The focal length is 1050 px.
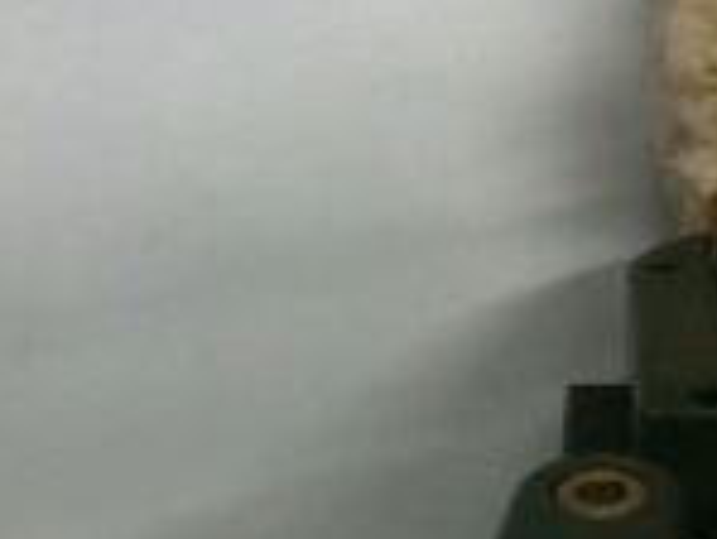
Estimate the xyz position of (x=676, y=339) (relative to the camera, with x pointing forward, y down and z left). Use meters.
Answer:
(0.080, 0.006, -0.025)

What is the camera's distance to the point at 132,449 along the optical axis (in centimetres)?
10.9

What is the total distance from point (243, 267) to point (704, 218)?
49mm

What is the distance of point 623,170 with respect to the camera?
0.388 feet

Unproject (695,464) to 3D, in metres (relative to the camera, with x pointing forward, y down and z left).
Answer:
(0.073, 0.014, -0.024)

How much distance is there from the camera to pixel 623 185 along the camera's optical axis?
11.7cm

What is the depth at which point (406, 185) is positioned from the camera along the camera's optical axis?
0.119 metres

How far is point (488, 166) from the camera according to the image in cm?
12.0

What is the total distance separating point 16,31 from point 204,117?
2.4 cm

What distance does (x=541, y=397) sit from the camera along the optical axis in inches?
4.25

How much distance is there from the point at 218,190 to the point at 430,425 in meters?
0.035

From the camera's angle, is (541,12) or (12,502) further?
(541,12)

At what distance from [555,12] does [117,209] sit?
0.183ft

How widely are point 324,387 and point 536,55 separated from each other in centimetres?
4.8

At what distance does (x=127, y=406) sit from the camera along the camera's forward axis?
4.35 inches

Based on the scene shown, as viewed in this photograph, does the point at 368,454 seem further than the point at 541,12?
No

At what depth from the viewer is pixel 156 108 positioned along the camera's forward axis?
12.5cm

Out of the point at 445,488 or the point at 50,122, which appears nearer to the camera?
the point at 445,488

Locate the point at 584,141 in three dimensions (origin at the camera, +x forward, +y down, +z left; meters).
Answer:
(0.121, -0.015, -0.026)

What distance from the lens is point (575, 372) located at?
0.109m
